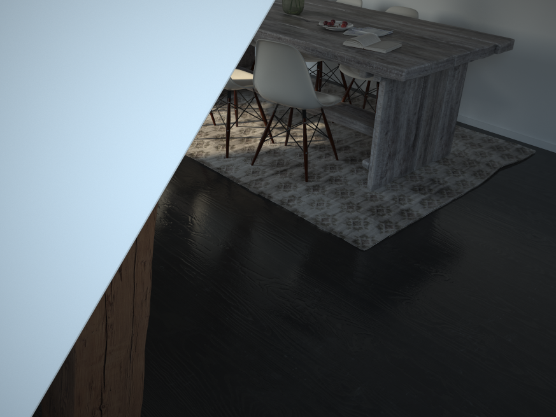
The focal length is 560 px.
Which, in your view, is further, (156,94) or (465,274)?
(465,274)

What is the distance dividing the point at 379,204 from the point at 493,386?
4.33 feet

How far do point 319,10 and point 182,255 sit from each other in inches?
83.5

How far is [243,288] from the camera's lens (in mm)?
2408

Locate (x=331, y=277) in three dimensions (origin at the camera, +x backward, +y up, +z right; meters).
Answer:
(-2.49, -0.31, 0.24)

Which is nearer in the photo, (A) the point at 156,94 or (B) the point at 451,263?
(A) the point at 156,94

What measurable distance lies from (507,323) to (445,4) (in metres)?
2.72

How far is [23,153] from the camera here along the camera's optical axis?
0.24 m

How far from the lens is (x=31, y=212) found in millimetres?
256

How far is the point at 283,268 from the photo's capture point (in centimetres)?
254

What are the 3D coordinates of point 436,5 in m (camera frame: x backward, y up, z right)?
(-4.17, 1.51, 1.18)

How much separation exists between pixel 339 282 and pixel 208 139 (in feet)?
5.70

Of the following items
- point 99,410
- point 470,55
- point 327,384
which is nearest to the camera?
point 99,410

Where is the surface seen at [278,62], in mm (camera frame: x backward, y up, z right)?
(-3016, 779, 1)

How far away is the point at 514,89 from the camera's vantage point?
3.93m

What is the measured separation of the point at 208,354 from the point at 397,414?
0.70 metres

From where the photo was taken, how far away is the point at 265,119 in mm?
3706

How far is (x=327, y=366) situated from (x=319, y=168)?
167 cm

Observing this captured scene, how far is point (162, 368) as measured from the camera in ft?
6.53

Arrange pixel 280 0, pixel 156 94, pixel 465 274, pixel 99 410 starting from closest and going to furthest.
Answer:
pixel 156 94 < pixel 99 410 < pixel 465 274 < pixel 280 0

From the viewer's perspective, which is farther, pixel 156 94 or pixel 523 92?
pixel 523 92

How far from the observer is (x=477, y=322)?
2.25 metres

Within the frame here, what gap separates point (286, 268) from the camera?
2544mm
